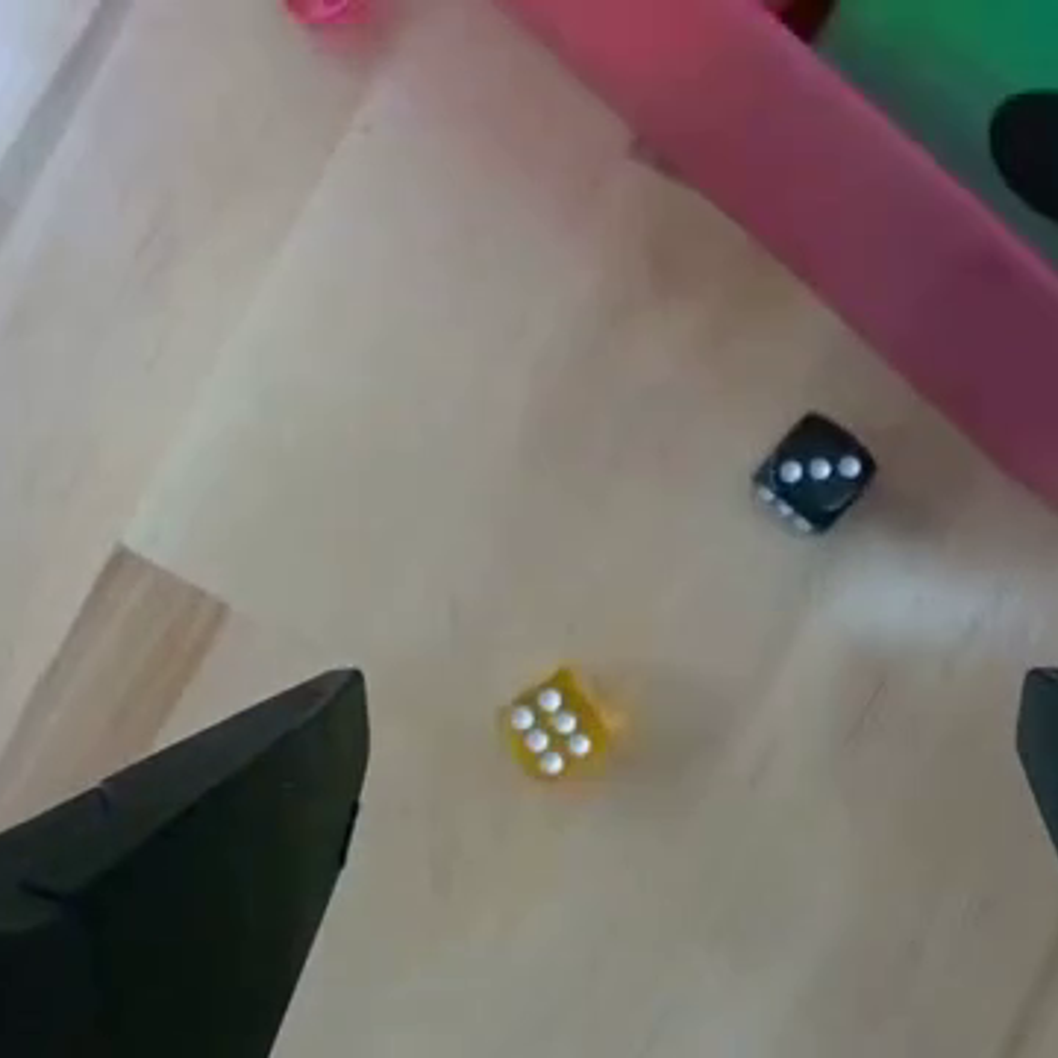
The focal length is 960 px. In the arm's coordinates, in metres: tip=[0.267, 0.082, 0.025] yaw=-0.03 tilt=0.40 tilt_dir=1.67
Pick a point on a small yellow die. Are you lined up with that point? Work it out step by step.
Small yellow die: pixel (556, 724)
Spot straight below the gripper: (692, 670)
Error right in the picture ≈ -0.020 m
Error up in the picture ≈ -0.007 m
Picture right, in the arm's axes = (cos(yaw), sin(yaw)) = (cos(-0.03), sin(-0.03)) = (1.000, -0.030)
Picture up, in the arm's axes = (-sin(yaw), cos(yaw)) = (0.030, 1.000)
Move = error right × picture right + error up × picture up = -0.020 × (1.000, -0.030) + (-0.007) × (0.030, 1.000) = (-0.020, -0.006) m
Target = tip + move = (0.267, 0.082) + (-0.020, -0.006) = (0.247, 0.076) m
Distance to move = √((-0.020)² + (-0.006)²) = 0.021 m
Lined up (within 0.02 m)? 0.021 ≥ 0.02, so no
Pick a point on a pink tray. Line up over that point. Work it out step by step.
Pink tray: pixel (753, 119)
Spot straight below the gripper: (692, 670)
Error right in the picture ≈ 0.007 m
Error up in the picture ≈ 0.068 m
Picture right, in the arm's axes = (cos(yaw), sin(yaw)) = (cos(-0.03), sin(-0.03)) = (1.000, -0.030)
Picture up, in the arm's axes = (-sin(yaw), cos(yaw)) = (0.030, 1.000)
Move = error right × picture right + error up × picture up = 0.007 × (1.000, -0.030) + 0.068 × (0.030, 1.000) = (0.009, 0.068) m
Target = tip + move = (0.267, 0.082) + (0.009, 0.068) = (0.276, 0.150) m
Distance to move = √(0.009² + 0.068²) = 0.069 m
Lined up before the move (within 0.02 m)? 0.069 ≥ 0.02, so no
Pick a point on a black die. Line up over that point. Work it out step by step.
Black die: pixel (818, 468)
Spot straight below the gripper: (692, 670)
Error right in the picture ≈ 0.018 m
Error up in the picture ≈ 0.031 m
Picture right, in the arm's axes = (cos(yaw), sin(yaw)) = (cos(-0.03), sin(-0.03)) = (1.000, -0.030)
Picture up, in the arm's axes = (-sin(yaw), cos(yaw)) = (0.030, 1.000)
Move = error right × picture right + error up × picture up = 0.018 × (1.000, -0.030) + 0.031 × (0.030, 1.000) = (0.019, 0.030) m
Target = tip + move = (0.267, 0.082) + (0.019, 0.030) = (0.286, 0.112) m
Distance to move = √(0.019² + 0.030²) = 0.036 m
Lined up before the move (within 0.02 m)? 0.036 ≥ 0.02, so no
